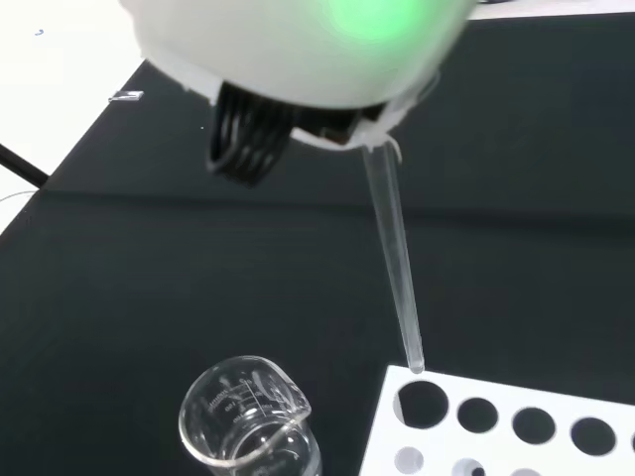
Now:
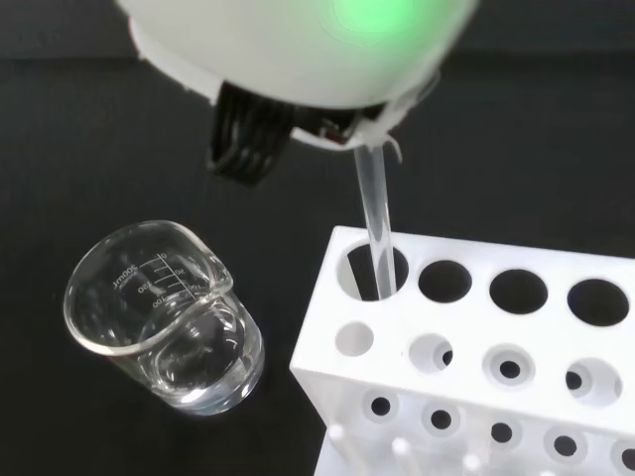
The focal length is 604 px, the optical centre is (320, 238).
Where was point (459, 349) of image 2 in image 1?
[491, 472]
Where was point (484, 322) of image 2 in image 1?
[509, 450]
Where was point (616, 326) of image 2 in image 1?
[608, 456]
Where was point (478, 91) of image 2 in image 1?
[493, 242]
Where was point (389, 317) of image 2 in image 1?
[435, 444]
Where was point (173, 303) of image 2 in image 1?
[249, 418]
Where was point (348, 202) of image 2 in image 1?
[388, 332]
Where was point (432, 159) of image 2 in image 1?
[457, 298]
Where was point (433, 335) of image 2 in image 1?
[469, 459]
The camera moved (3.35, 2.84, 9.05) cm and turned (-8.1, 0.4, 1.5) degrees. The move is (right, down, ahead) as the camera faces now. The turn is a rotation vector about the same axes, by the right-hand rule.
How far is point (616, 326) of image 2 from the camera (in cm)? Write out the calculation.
Match in image 1: (608, 456)
Lens distortion: small
With the camera's turn undone = (608, 456) rotated by (8.1, -0.4, -1.5) degrees = (596, 356)
Disparity in y = 356 - 326 = 30 px
Pixels from centre = 356 - 238 = 118 px
Depth = (focal length * move down - pixels from centre * move ahead) / disparity = (604 * 2.84 - 118 * 9.05) / 30 = (1715.36 - 1067.9) / 30 = 647.46 / 30 = 21.6 cm
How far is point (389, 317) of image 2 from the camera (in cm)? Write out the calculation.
Match in image 1: (435, 444)
Lens distortion: small
With the camera's turn undone = (435, 444) rotated by (8.1, -0.4, -1.5) degrees = (431, 349)
Disparity in x = 431 - 389 = 42 px
Pixels from centre = 431 - 320 = 111 px
Depth = (focal length * move right - pixels from centre * move ahead) / disparity = (604 * 3.35 - 111 * 9.05) / 42 = (2023.4 - 1004.55) / 42 = 1018.85 / 42 = 24.3 cm
